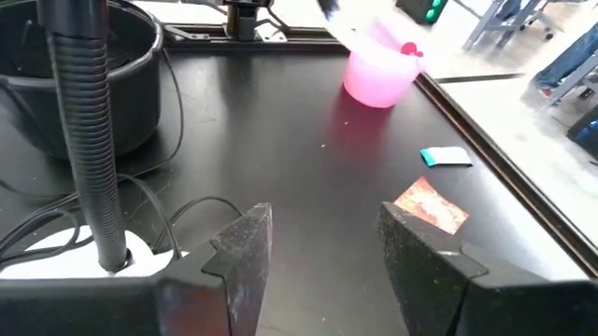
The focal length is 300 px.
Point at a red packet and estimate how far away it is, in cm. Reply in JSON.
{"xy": [420, 201], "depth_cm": 43.4}
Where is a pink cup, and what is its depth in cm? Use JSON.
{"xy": [380, 74], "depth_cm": 50.2}
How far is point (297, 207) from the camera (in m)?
0.39
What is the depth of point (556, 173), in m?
2.01
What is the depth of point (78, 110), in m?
0.15
